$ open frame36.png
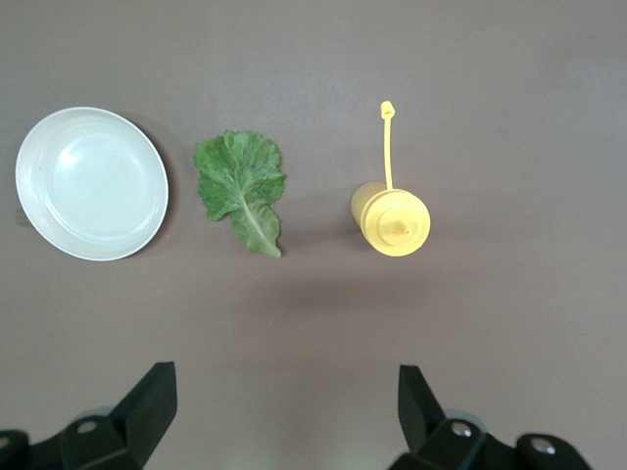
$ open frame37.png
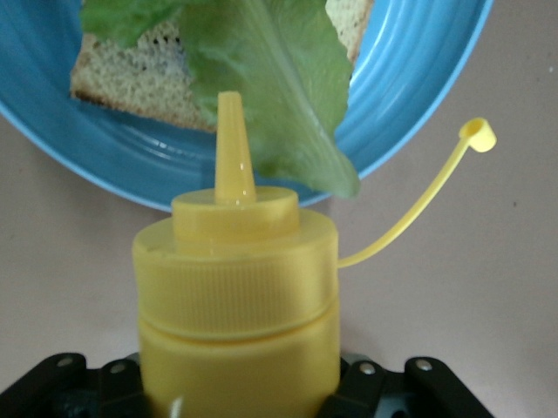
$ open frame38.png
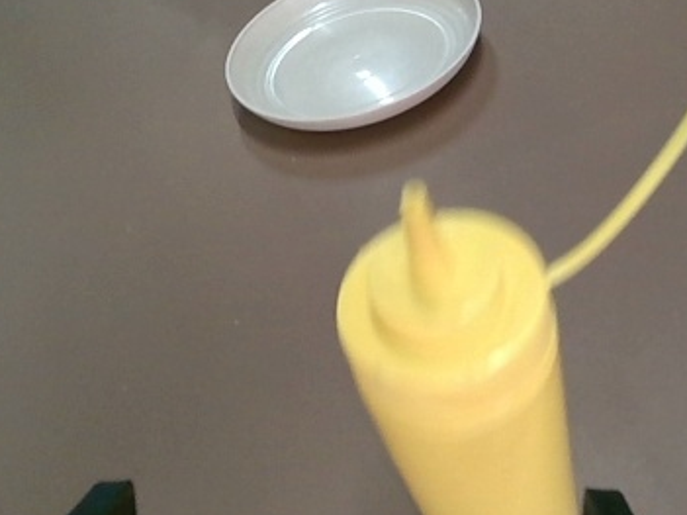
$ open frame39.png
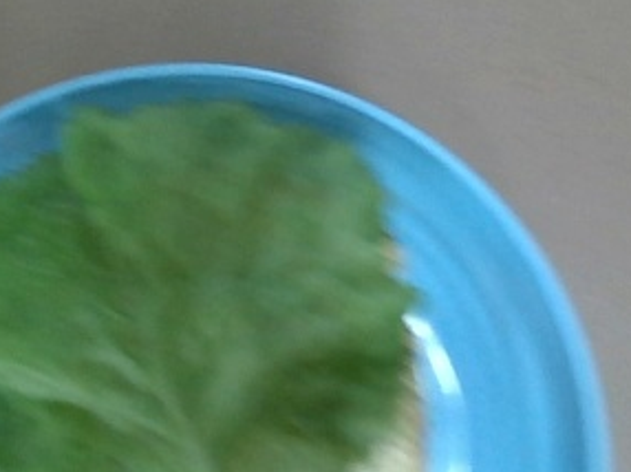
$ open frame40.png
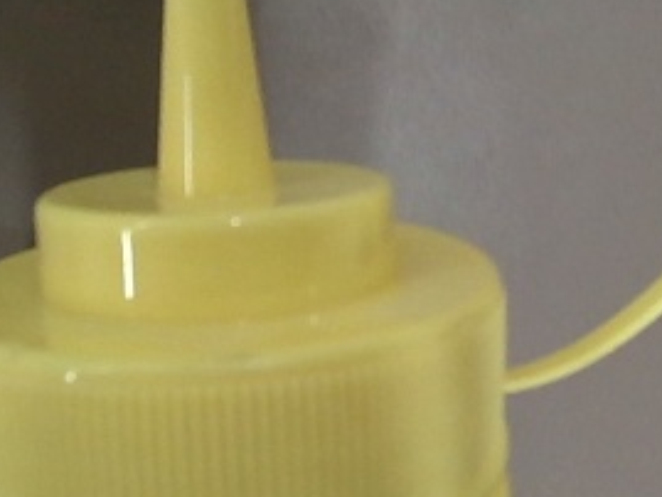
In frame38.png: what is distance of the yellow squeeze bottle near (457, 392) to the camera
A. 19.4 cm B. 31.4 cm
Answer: A.
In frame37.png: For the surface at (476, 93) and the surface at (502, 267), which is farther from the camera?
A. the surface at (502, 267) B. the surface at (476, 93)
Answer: A.
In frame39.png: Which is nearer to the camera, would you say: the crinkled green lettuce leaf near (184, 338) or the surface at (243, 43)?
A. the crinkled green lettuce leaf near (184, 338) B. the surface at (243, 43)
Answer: A.
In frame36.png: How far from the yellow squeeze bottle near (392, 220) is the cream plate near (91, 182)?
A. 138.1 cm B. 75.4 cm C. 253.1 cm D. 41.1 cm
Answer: D.
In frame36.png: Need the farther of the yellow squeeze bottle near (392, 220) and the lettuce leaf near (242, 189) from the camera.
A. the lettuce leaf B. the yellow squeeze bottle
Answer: A.
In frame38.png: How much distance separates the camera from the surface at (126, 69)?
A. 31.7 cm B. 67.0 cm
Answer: B.
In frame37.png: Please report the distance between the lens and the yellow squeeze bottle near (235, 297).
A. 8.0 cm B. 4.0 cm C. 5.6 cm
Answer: A.
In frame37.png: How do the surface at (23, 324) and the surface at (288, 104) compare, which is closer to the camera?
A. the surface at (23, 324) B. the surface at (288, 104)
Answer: B.
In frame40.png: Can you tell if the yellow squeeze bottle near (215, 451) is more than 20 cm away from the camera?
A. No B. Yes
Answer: A.
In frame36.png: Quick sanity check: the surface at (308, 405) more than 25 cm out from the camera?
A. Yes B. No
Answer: A.
